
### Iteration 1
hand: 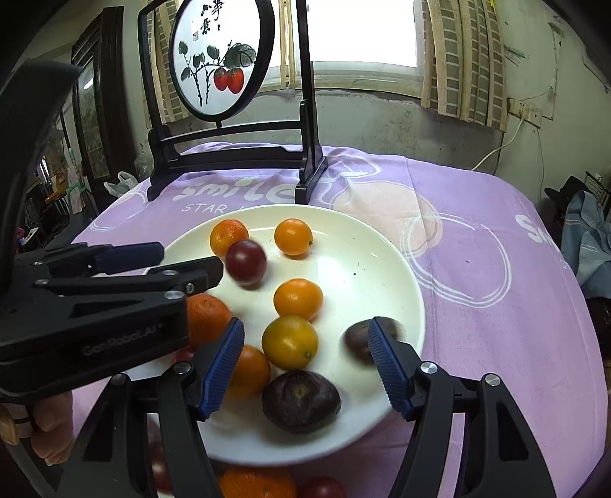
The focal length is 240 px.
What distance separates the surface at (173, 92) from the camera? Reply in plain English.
Depth: 76.1 cm.
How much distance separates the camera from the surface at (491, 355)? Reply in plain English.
14.2 cm or so.
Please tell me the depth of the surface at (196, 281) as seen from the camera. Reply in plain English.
Estimated at 10.6 cm.
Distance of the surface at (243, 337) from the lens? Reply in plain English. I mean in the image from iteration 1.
About 11.5 cm.
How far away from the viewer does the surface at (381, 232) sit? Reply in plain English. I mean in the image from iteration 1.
It's roughly 26.3 cm from the lens.

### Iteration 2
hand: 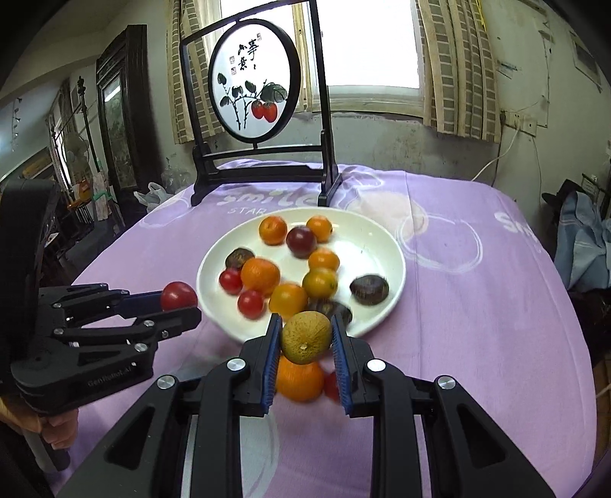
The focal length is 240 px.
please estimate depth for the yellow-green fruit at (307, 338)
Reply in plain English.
Looks like 10.2 cm.

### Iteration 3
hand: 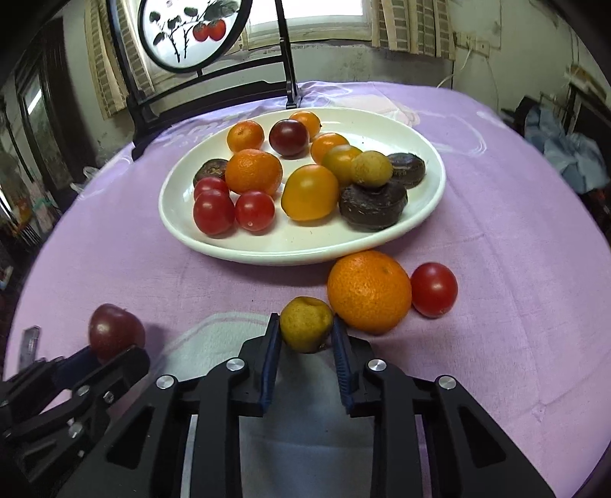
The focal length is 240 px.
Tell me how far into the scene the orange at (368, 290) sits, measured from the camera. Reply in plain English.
It's roughly 10.2 cm from the lens.

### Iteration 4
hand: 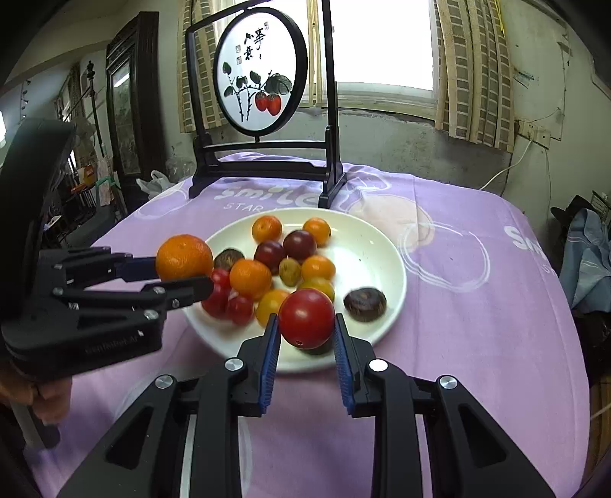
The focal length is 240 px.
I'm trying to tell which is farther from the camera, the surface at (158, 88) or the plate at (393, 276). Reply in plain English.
Probably the surface at (158, 88).
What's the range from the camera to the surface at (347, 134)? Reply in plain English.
About 94.0 cm from the camera.
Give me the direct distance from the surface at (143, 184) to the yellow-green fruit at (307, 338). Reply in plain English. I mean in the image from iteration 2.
Close to 167.3 cm.
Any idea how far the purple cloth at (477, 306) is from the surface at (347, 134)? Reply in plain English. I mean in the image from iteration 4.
Somewhere around 95.2 cm.
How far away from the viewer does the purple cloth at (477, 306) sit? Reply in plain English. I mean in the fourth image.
Depth: 21.9 cm.
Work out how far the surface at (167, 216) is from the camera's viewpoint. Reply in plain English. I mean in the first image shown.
It's 33.1 cm away.
